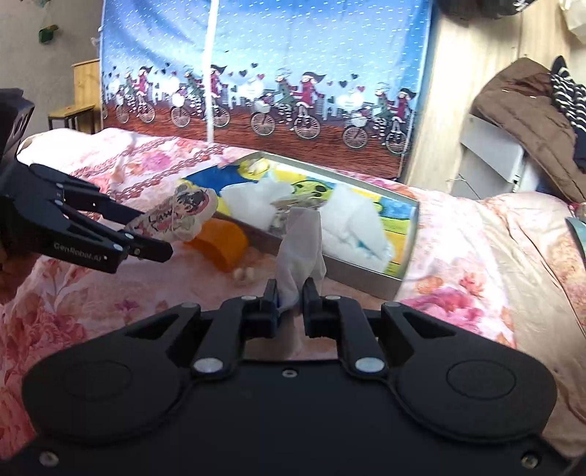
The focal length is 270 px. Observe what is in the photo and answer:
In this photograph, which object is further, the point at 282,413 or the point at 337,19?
the point at 337,19

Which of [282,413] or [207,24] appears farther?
[207,24]

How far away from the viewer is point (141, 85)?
87.8cm

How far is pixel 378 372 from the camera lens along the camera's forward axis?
54 mm

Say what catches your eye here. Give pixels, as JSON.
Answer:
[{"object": "grey cloth", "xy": [302, 242]}]

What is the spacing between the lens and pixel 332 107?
927mm

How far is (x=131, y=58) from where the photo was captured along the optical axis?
81.5cm

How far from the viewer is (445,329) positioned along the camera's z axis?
70mm

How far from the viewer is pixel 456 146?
0.99m

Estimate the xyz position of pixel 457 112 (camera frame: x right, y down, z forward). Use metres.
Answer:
(0.701, -0.496, 0.923)

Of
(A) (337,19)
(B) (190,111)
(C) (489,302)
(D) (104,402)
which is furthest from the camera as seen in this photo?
(B) (190,111)

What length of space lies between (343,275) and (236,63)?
0.88 m

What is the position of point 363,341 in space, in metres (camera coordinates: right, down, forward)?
(0.019, 0.030, 0.067)

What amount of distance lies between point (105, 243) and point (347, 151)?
3.185 ft

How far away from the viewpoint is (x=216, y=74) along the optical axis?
860 mm

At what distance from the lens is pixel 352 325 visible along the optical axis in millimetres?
77

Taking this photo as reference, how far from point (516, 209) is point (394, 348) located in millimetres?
680

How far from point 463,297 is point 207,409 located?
0.39 metres
